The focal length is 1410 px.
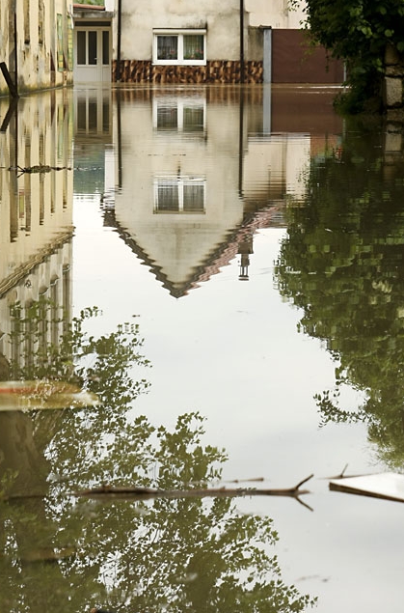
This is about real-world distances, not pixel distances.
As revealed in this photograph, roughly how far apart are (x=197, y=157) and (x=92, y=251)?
919 cm

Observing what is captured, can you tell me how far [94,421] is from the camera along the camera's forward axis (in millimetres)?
5449

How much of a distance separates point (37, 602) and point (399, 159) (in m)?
14.9

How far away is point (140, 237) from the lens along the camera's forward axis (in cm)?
1085

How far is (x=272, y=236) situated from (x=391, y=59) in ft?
61.5

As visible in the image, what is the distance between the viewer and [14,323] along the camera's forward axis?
24.0ft

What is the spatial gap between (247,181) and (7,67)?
2118cm

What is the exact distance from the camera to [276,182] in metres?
15.5

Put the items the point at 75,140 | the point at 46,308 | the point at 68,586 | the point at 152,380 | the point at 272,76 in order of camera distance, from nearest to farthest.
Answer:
the point at 68,586, the point at 152,380, the point at 46,308, the point at 75,140, the point at 272,76

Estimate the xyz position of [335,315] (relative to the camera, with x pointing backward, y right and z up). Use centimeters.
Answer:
(-768, 73, -5)

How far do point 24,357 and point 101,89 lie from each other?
47459mm

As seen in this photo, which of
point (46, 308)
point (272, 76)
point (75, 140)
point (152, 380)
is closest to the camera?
point (152, 380)

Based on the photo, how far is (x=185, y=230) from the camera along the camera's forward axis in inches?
446

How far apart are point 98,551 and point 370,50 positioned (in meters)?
26.1

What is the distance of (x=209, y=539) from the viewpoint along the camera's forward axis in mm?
4190

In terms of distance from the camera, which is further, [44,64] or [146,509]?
[44,64]

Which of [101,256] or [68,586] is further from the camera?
[101,256]

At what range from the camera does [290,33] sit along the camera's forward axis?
62.2 meters

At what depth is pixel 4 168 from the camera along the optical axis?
16.5 meters

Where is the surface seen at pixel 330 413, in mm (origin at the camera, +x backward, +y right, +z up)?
(-5642, 513, -428)

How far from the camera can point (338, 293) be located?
27.1ft

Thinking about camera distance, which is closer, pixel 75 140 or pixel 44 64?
pixel 75 140

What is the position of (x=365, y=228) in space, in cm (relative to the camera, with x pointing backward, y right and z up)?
(-1118, 130, 62)
